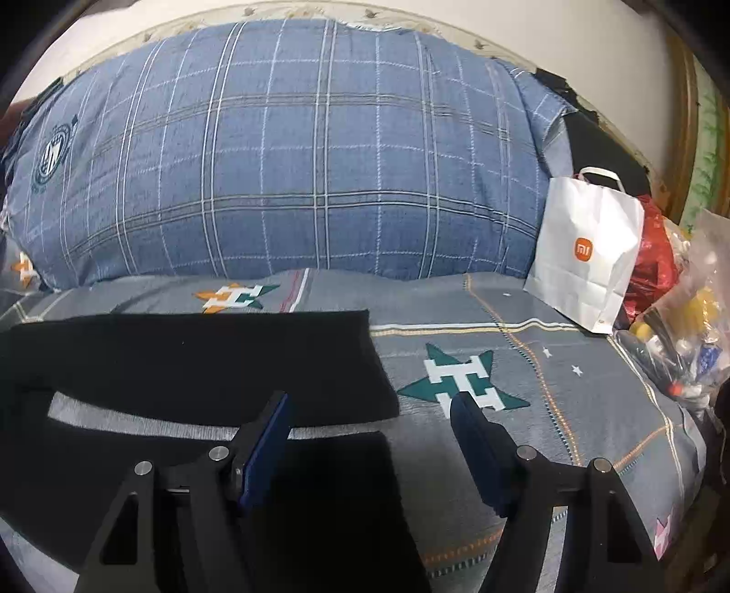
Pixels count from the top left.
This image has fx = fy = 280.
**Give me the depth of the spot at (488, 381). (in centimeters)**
23.0 centimeters from the camera.

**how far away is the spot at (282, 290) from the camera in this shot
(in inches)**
The camera is 12.6 inches from the spot at (282, 290).

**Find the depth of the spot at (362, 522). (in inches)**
Maybe 4.9 inches.

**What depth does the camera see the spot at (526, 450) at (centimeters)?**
Somewhere near 7.2 centimeters.

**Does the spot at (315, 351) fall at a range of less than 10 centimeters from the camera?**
no

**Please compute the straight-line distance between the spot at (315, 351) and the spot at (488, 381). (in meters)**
My estimate is 0.153 meters.

